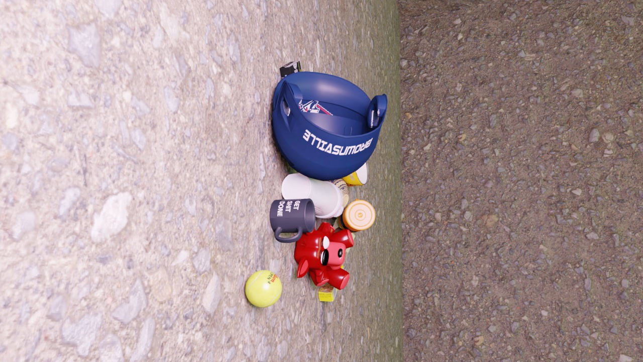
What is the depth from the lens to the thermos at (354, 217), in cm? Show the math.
Opposite edges: (337, 219), (375, 219)
Real span parallel to the image plane ≈ 10.1 cm
Span in the image = 375 − 337 = 38 px
Focal length ≈ 460 px
Distance from the camera = focal length × real span / span in the image = 460 × 10.1 / 38 = 122.3 cm
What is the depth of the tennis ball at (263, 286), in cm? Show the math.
Opposite edges: (244, 288), (282, 288)
Real span parallel to the image plane ≈ 6.8 cm
Span in the image = 282 − 244 = 38 px
Distance from the camera = focal length × real span / span in the image = 460 × 6.8 / 38 = 82.3 cm
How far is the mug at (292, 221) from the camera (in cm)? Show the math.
Opposite edges: (269, 220), (315, 220)
Real span parallel to the image plane ≈ 9.6 cm
Span in the image = 315 − 269 = 46 px
Distance from the camera = focal length × real span / span in the image = 460 × 9.6 / 46 = 96.0 cm
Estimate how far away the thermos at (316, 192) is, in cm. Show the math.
Opposite edges: (281, 188), (343, 206)
Real span parallel to the image plane ≈ 15.5 cm
Span in the image = √((343 − 281)² + (206 − 188)²) = 65 px
Distance from the camera = focal length × real span / span in the image = 460 × 15.5 / 65 = 109.7 cm
